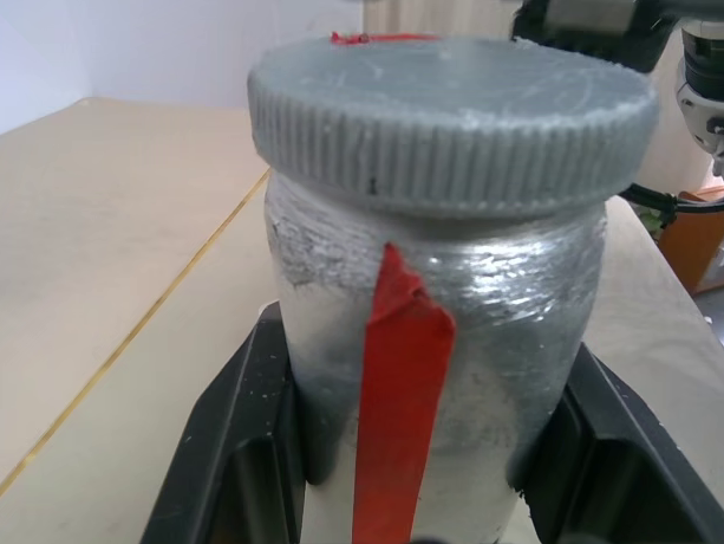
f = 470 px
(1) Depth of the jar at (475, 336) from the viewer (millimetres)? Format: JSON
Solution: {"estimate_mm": 56}
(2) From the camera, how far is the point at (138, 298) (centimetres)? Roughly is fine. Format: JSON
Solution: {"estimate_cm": 32}
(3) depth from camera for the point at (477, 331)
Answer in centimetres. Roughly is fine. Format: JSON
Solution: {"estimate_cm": 6}
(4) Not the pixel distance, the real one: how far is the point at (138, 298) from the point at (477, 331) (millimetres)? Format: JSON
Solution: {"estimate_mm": 314}
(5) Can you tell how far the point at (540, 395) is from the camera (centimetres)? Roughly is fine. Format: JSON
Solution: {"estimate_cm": 6}
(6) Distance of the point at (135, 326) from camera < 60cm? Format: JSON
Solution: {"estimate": true}
